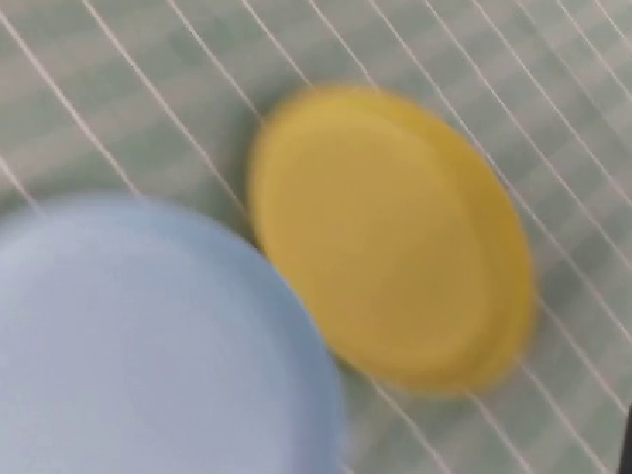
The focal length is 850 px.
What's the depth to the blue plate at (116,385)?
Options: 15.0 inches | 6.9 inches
15.0 inches
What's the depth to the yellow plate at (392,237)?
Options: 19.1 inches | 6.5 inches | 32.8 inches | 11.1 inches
19.1 inches
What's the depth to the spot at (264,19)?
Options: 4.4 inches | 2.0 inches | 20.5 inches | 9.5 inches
20.5 inches
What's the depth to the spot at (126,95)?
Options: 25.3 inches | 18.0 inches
18.0 inches
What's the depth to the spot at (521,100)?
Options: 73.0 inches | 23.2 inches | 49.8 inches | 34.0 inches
23.2 inches
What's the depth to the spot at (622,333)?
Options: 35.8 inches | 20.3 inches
20.3 inches
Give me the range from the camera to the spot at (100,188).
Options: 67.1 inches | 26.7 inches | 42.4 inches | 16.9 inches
16.9 inches
